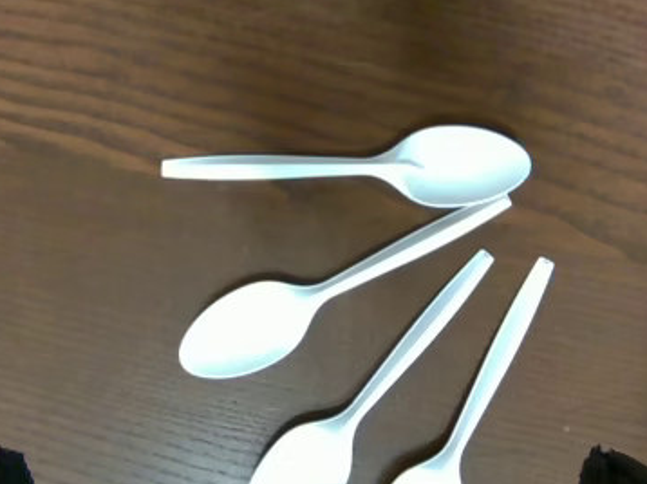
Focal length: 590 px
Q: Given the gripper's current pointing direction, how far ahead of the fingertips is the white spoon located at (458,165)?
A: 19.4 centimetres
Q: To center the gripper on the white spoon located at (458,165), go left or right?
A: right
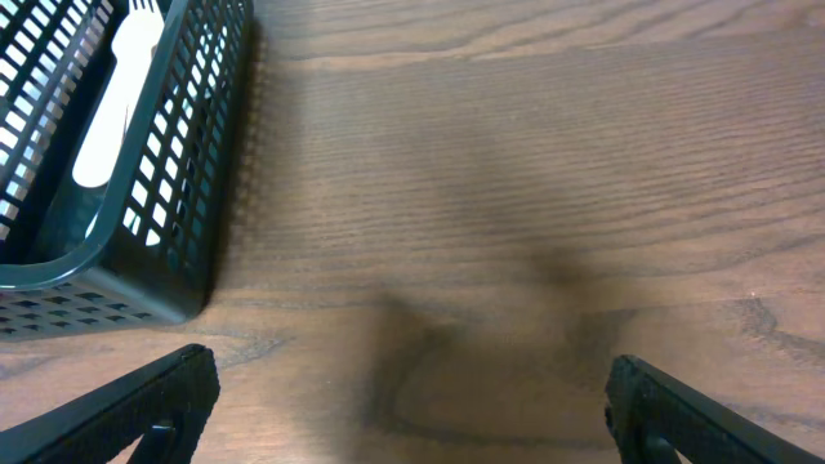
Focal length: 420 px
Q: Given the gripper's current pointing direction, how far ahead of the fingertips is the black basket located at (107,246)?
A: 5.0 centimetres
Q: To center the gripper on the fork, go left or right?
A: left
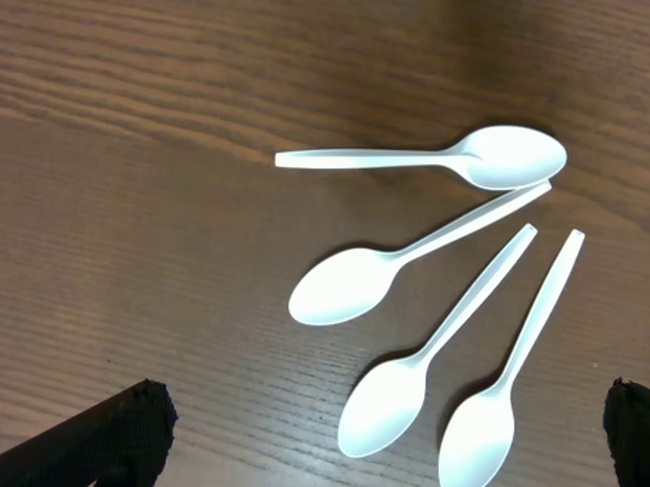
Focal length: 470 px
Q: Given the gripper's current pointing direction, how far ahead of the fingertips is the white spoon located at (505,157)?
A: 19.4 centimetres
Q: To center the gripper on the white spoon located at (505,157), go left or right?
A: right
